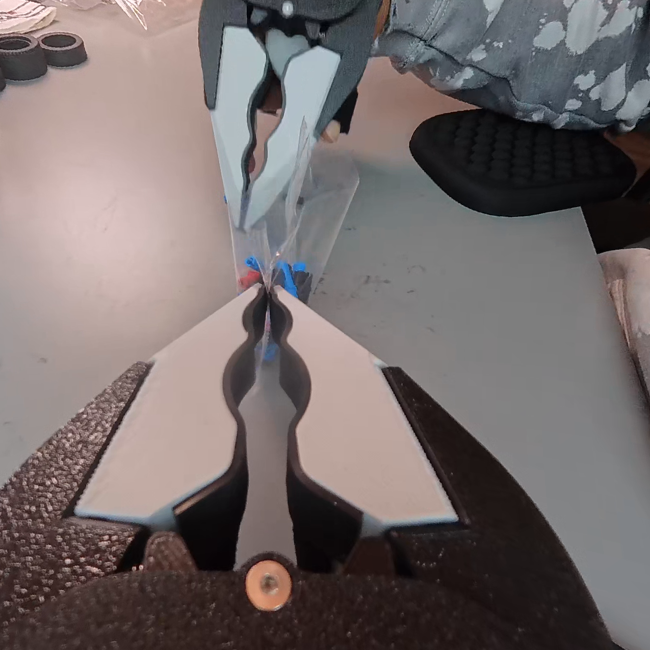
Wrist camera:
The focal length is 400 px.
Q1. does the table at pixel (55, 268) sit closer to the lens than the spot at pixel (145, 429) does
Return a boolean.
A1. false

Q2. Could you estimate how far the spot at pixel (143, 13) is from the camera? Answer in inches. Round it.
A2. 16 inches.

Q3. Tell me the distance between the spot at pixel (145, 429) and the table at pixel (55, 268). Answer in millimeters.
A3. Roughly 198 millimeters in a straight line.

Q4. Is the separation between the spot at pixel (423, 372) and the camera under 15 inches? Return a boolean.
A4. true

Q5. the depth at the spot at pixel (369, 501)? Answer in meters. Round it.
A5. Somewhere near 0.07 meters.

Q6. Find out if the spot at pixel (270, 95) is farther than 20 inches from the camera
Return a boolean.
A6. false

